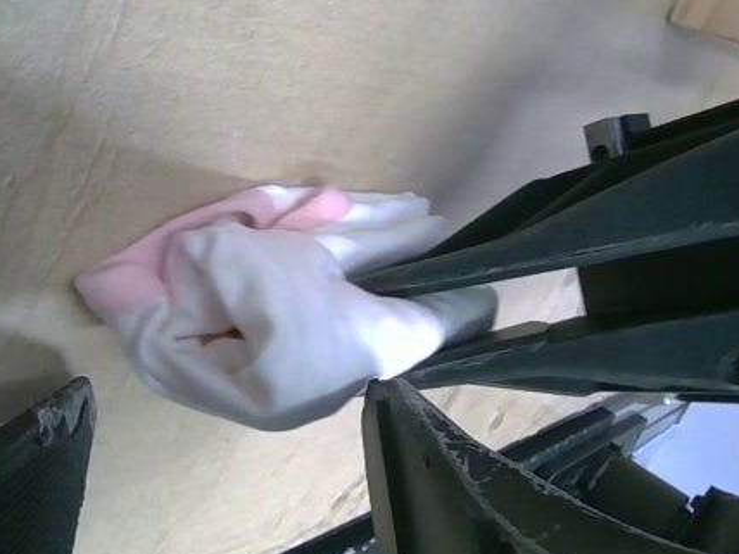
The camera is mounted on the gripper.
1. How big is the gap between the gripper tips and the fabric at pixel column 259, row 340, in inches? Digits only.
0.7
